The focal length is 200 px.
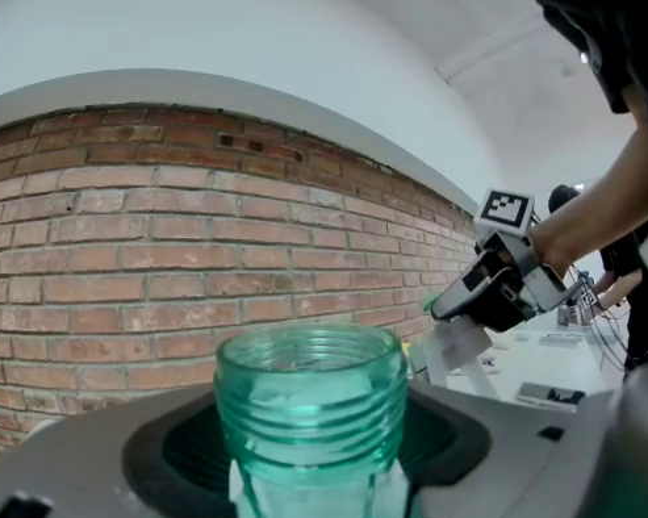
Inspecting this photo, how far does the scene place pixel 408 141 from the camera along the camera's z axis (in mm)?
599

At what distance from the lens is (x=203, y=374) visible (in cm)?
31.6

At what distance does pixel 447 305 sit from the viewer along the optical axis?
8.47 inches

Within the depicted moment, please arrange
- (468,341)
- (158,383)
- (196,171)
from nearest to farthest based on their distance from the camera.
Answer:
(468,341) → (158,383) → (196,171)

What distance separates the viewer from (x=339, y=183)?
1.945 ft

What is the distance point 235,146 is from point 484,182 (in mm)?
1512

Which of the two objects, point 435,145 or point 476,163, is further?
point 476,163

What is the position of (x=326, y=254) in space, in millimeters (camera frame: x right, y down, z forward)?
(7, -12, 523)

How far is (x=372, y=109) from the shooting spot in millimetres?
524

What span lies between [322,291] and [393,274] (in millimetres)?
291

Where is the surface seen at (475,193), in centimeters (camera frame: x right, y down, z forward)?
(81.7, -37.2, 93.0)

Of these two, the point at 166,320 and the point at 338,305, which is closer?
the point at 166,320

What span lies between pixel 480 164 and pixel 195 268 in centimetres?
176.9

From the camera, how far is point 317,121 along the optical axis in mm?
466

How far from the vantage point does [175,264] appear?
33.2 cm

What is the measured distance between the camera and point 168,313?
0.308 m

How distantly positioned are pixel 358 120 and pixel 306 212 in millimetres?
281
